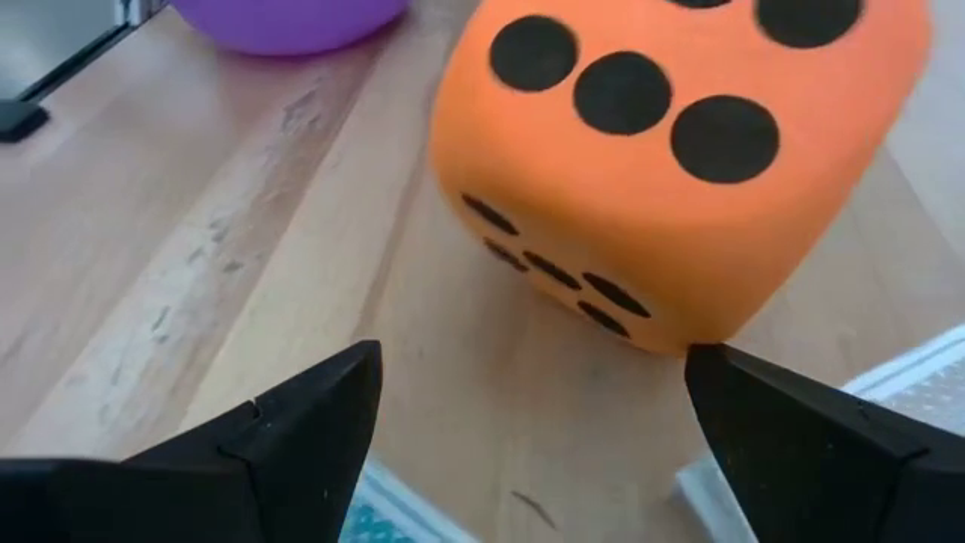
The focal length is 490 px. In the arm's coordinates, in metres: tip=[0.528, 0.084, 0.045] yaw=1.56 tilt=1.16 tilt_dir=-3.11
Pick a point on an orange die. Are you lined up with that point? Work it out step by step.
Orange die: at (661, 127)
Where the gripper would land if lowered vertically: (531, 358)
Gap right in the picture ≈ 0.022 m
Gap up in the picture ≈ 0.007 m
Picture right, in the arm's axes = (cos(yaw), sin(yaw)) = (cos(1.56), sin(1.56)) = (0.011, 1.000)
Picture up, in the arm's axes = (-sin(yaw), cos(yaw)) = (-1.000, 0.011)
Move = gap right · picture right + gap up · picture up = 0.022 · (0.011, 1.000) + 0.007 · (-1.000, 0.011) = (-0.007, 0.022) m
Target = tip + move = (0.528, 0.084) + (-0.007, 0.022) = (0.521, 0.106) m
Length of the move = √((-0.007)² + 0.022²) = 0.023 m
Lined up (within 0.02 m)? 0.023 ≥ 0.02, so no
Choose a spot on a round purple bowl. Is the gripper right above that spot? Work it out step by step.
Round purple bowl: at (257, 27)
Where the gripper would land if lowered vertically: (531, 358)
Gap right in the picture ≈ -0.130 m
Gap up in the picture ≈ 0.208 m
Picture right, in the arm's axes = (cos(yaw), sin(yaw)) = (cos(1.56), sin(1.56)) = (0.011, 1.000)
Picture up, in the arm's axes = (-sin(yaw), cos(yaw)) = (-1.000, 0.011)
Move = gap right · picture right + gap up · picture up = -0.130 · (0.011, 1.000) + 0.208 · (-1.000, 0.011) = (-0.209, -0.128) m
Target = tip + move = (0.528, 0.084) + (-0.209, -0.128) = (0.319, -0.044) m
Length of the move = √((-0.209)² + (-0.128)²) = 0.245 m
Lined up (within 0.02 m)? 0.245 ≥ 0.02, so no
